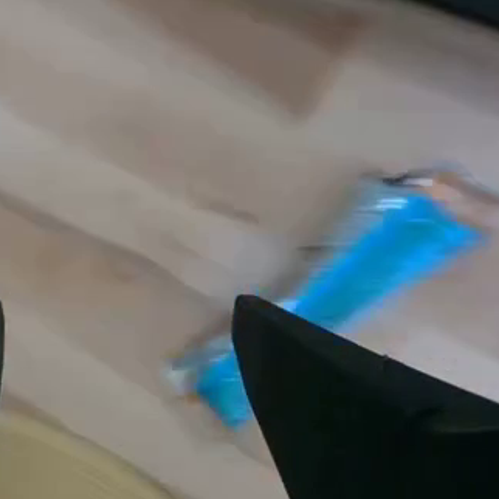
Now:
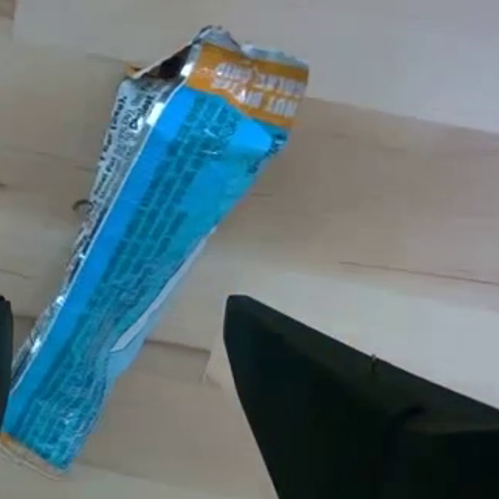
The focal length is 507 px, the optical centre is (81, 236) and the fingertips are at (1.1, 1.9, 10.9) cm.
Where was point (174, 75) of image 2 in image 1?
[407, 182]
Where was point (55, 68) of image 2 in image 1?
[318, 155]
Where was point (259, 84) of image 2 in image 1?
[473, 202]
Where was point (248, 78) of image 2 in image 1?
[467, 197]
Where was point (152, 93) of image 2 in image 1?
[392, 185]
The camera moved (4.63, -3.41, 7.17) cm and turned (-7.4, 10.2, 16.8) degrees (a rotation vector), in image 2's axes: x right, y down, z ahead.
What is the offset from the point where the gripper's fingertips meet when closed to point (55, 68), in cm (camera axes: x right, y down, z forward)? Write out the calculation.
Same point in image 1: (318, 155)
Lens distortion: small
Corrected for the turn = (318, 155) rotated by (7.4, -10.2, -16.8) degrees = (182, 42)
Shift in x = 182 − 55 = 127 px
Pixels from centre = 182 − 81 = 101 px
Depth = (focal length × move right − pixels from centre × move ahead) ÷ shift = (507 × 4.63 − 101 × 7.17) ÷ 127 = (2347.41 − 724.17) ÷ 127 = 1623.24 ÷ 127 = 12.8 cm
Right of the camera = (x − centre x) × depth ÷ focal length = (55 − 81) × 12.8 ÷ 507 = -0.7 cm
Down from the camera = (y − centre y) × depth ÷ focal length = (68 − 236) × 12.8 ÷ 507 = -4.2 cm
From the fingertips = (right, down, depth) − fingertips = (-0.7, -4.2, 12.8) − (1.1, 1.9, 10.9) = (-1.8, -6.1, 1.9) cm
If I closed now, would that point be between the fingertips? no
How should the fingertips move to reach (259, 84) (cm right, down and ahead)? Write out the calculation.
Same point in image 1: (473, 202)
Lens distortion: too large to triangulate
Depth ≈ 9.6 cm
Right of the camera = (x − centre x) × depth ÷ focal length = (259 − 81) × 9.6 ÷ 507 = 3.4 cm
Down from the camera = (y − centre y) × depth ÷ focal length = (84 − 236) × 9.6 ÷ 507 = -2.9 cm
From the fingertips = (right, down, depth) − fingertips = (3.4, -2.9, 9.6) − (1.1, 1.9, 10.9) = (2.3, -4.8, -1.3) cm
If I closed now, would that point be between the fingertips? no
